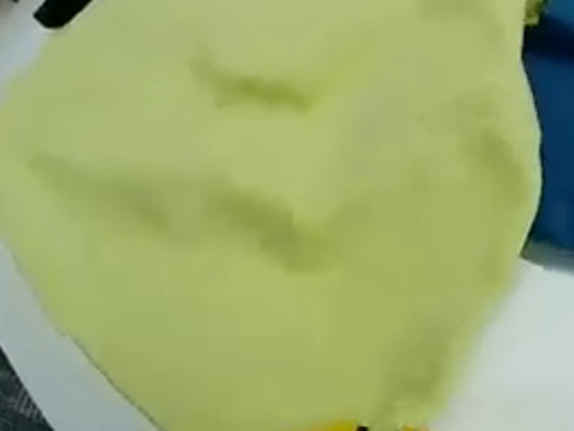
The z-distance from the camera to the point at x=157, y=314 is 168 millimeters.
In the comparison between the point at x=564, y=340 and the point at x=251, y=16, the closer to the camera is the point at x=564, y=340.
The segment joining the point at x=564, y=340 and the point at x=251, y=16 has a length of 213 millimeters.
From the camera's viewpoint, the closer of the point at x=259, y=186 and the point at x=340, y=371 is the point at x=340, y=371.
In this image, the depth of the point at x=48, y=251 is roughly 209 millimeters.
